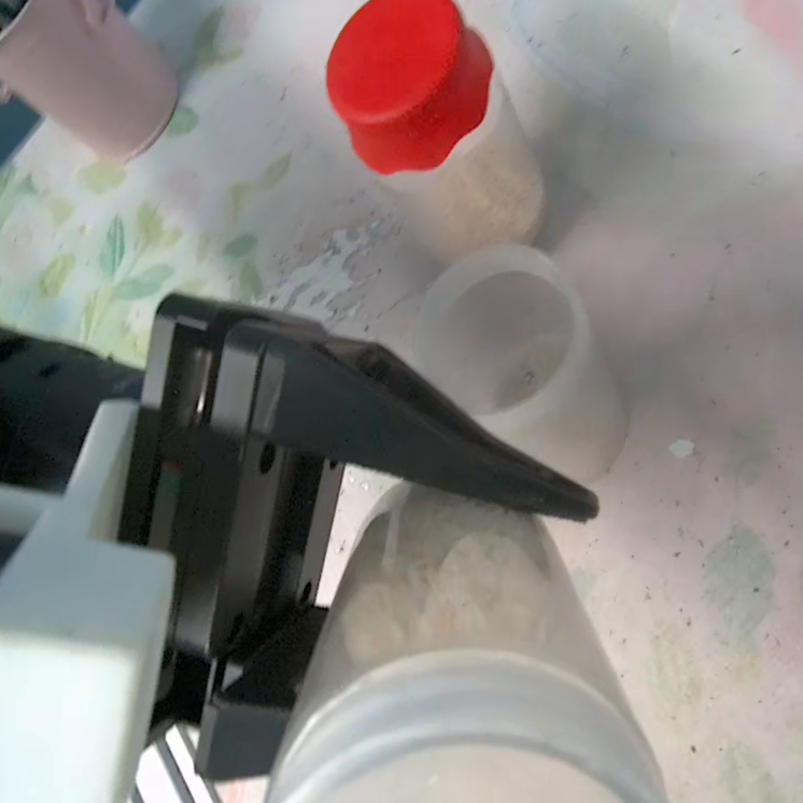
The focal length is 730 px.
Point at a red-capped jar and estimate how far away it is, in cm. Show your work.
Pixel: (416, 92)
Opposite edges: (365, 162), (505, 93)
Size in the image = sqrt((505 - 365)^2 + (162 - 93)^2) = 156 px
Physical size: about 6.9 cm
Distance = focal length * physical size / size in the image = 730 * 6.9 / 156 = 32.3 cm
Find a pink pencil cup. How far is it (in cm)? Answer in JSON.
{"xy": [71, 55], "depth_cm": 48.3}
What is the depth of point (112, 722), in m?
0.089
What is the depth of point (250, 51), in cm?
53.8
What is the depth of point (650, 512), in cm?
35.4
